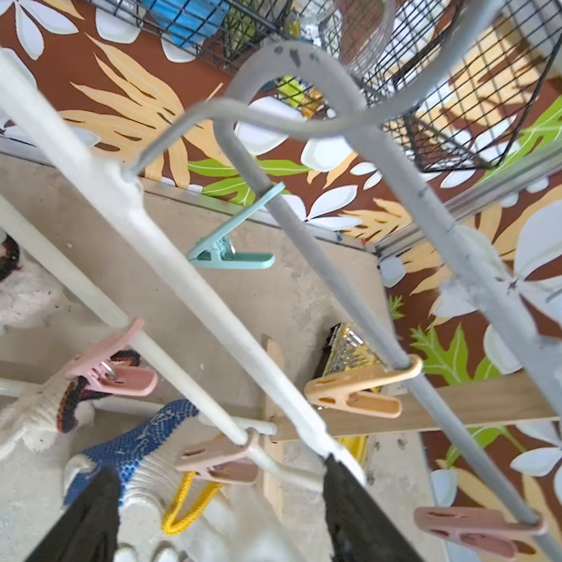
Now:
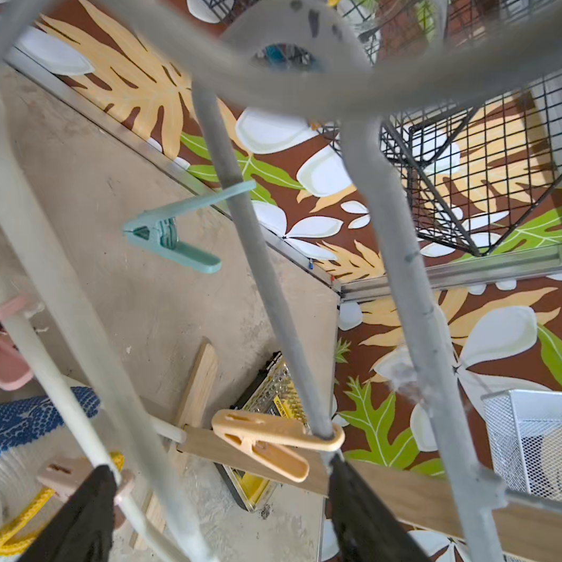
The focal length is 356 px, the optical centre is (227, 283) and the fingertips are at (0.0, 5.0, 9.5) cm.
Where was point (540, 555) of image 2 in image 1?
out of view
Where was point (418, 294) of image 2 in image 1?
[438, 218]
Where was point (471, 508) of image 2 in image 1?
[546, 376]
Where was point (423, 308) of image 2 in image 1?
[445, 227]
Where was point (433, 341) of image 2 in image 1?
[462, 249]
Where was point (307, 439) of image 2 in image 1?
[391, 375]
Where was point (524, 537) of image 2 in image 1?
out of view
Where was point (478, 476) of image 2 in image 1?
[541, 345]
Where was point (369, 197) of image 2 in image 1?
[372, 157]
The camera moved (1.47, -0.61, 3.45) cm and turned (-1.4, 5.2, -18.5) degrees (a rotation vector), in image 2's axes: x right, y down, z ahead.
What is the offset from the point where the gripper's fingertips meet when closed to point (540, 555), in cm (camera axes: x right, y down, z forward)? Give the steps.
Match in image 1: out of view, so can't triangulate
Depth: about 16.4 cm
Right of the camera: about 14.5 cm
Down from the camera: about 11.8 cm
Offset = (right, down, depth) - fingertips = (14.5, 11.8, 16.4) - (0.0, 5.0, 9.5) = (14.5, 6.8, 6.9) cm
Between the fingers? no
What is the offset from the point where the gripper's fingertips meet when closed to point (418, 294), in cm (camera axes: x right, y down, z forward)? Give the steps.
Match in image 1: (438, 218)
Lens distortion: small, but non-square pixels can throw off triangulation
Depth: about 11.9 cm
Right of the camera = (x - centre x) * depth / focal length = (418 - 227) * 11.9 / 356 = 6.4 cm
Down from the camera = (y - centre y) * depth / focal length = (294 - 283) * 11.9 / 356 = 0.4 cm
Offset = (right, down, depth) - fingertips = (6.4, 0.4, 11.9) - (0.0, 5.0, 9.5) = (6.4, -4.6, 2.4) cm
Between the fingers? no
